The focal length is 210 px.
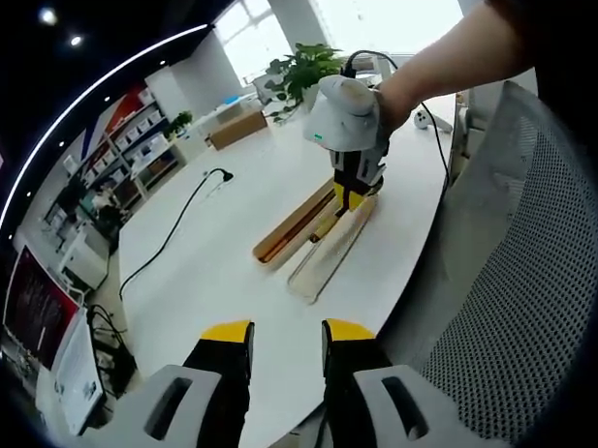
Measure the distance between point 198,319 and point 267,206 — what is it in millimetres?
287

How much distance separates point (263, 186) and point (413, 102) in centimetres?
42.6

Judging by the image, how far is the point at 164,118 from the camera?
3.936m

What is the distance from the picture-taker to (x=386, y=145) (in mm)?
209

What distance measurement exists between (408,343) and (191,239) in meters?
0.521

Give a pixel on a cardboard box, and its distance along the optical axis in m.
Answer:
[235, 129], 0.915 m

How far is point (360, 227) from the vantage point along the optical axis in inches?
13.25

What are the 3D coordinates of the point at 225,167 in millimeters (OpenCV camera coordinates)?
(-284, -218, 737)

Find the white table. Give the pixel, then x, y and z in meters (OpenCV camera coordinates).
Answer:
[215, 283], at (-0.159, 0.114, 0.357)

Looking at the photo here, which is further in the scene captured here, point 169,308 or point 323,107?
point 169,308

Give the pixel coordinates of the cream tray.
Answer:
(327,259)

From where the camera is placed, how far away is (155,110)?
146.86 inches

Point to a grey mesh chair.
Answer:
(516, 283)

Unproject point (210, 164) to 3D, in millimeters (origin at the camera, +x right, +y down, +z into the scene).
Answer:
(-398, -269, 842)

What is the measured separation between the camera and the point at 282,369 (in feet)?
0.720

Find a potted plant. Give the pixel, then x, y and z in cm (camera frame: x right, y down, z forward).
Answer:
[307, 71], at (4.6, -72.2, 76.9)

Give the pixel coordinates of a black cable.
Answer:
[174, 229]

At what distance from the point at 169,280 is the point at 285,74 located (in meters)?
1.044

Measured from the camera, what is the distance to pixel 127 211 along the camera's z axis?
2.992 m

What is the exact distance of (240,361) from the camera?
0.067 metres

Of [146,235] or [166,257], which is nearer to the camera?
[166,257]

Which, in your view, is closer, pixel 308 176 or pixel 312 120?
pixel 312 120

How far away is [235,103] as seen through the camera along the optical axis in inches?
110.81
